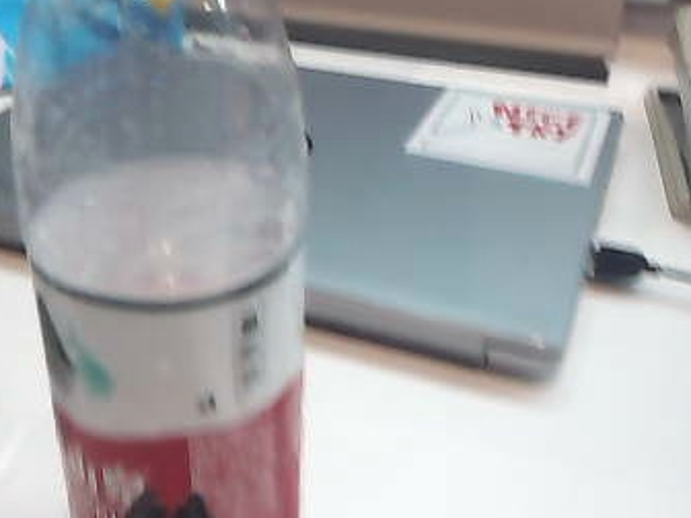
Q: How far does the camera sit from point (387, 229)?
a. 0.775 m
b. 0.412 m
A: b
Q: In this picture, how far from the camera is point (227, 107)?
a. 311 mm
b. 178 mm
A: b
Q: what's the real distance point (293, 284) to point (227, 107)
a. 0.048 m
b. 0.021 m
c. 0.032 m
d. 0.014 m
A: a
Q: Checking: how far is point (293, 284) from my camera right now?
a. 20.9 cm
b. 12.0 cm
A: a
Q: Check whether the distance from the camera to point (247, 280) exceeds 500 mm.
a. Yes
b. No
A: b
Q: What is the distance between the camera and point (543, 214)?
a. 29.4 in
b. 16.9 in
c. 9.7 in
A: b
